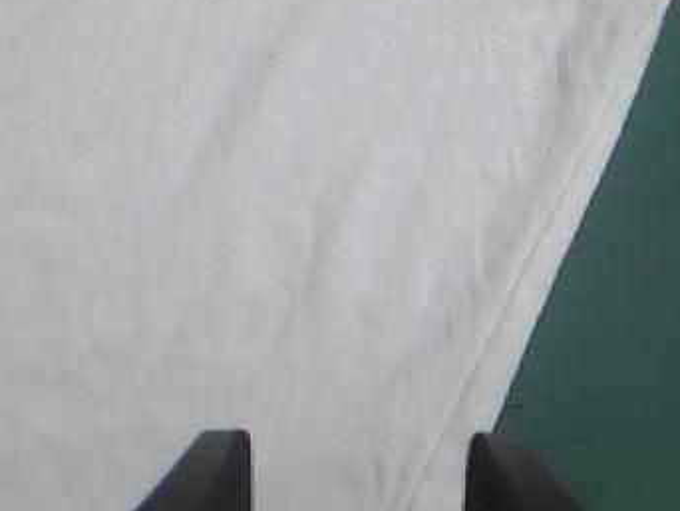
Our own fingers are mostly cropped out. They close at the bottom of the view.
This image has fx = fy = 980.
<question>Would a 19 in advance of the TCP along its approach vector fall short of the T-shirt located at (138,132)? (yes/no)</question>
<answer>no</answer>
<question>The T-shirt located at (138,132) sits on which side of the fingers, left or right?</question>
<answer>left</answer>
